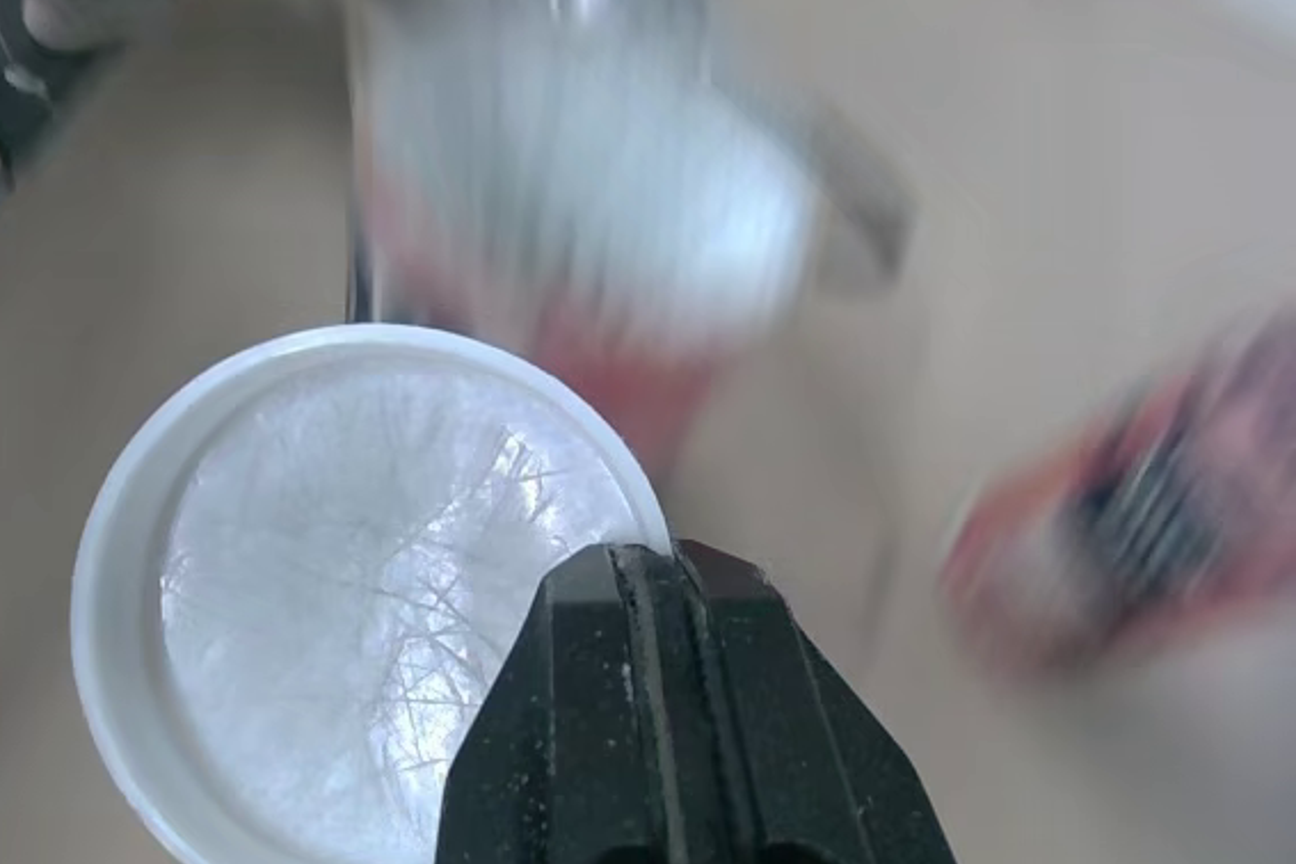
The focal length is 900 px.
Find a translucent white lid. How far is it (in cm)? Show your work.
Pixel: (369, 622)
Edge pixels: (169, 854), (492, 348)
Apparent span = sqrt((492 - 169)**2 + (854 - 348)**2) = 600 px
Actual span ~ 6.7 cm
Depth = focal length * actual span / apparent span = 900 * 6.7 / 600 = 10.1 cm
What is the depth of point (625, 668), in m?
0.069
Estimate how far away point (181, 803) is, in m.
0.100
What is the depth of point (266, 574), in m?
0.108
